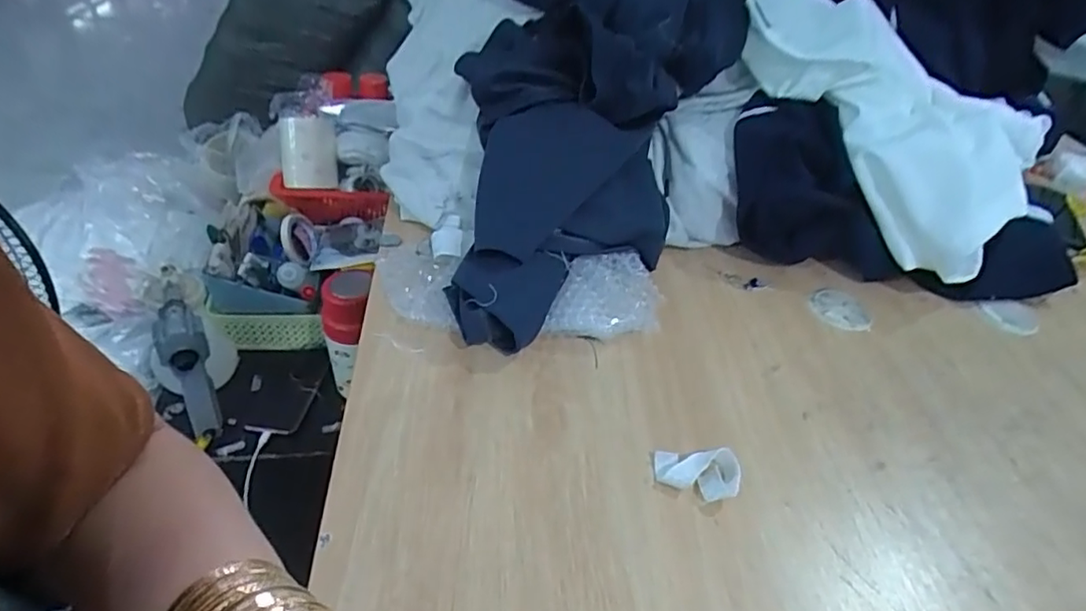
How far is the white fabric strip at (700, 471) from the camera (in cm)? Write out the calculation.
Edges: (654, 477), (741, 472)
True size ≈ 6.6 cm
Apparent size = sqrt((741 - 654)^2 + (477 - 472)^2) = 87 px
Focal length ≈ 600 px
Depth = focal length * true size / apparent size = 600 * 6.6 / 87 = 45.5 cm
